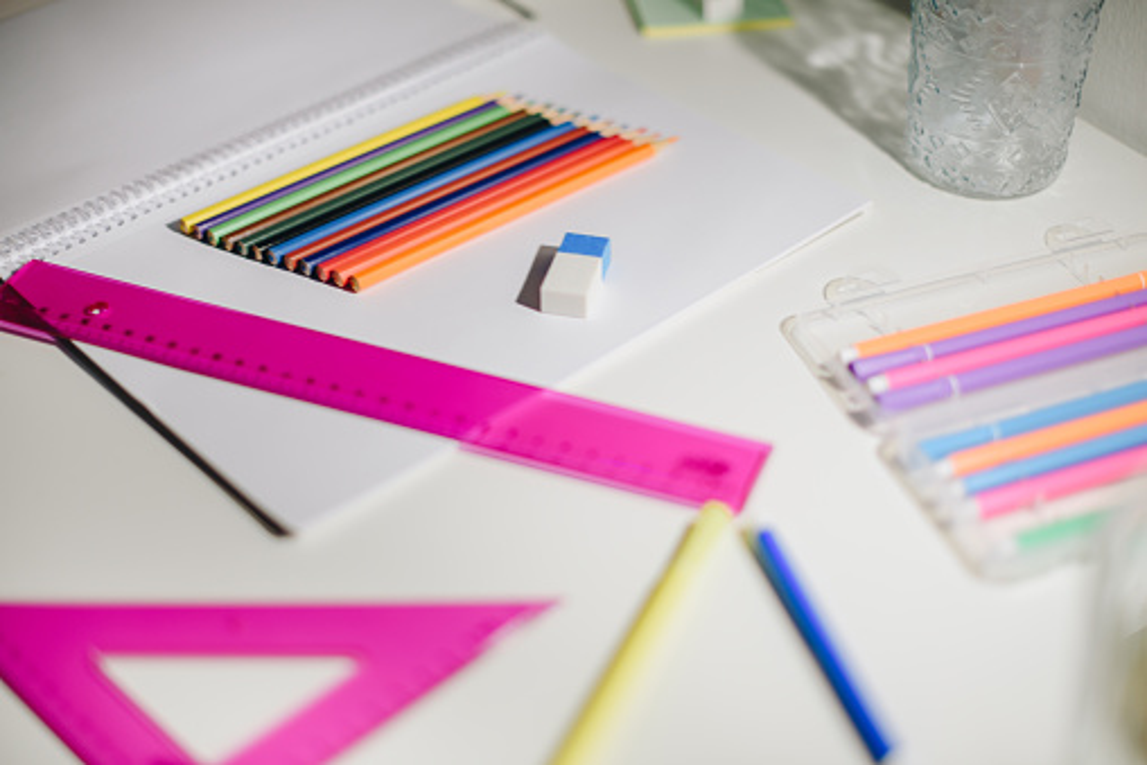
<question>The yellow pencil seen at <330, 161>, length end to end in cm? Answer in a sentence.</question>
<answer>My estimate is 16.0 centimeters.</answer>
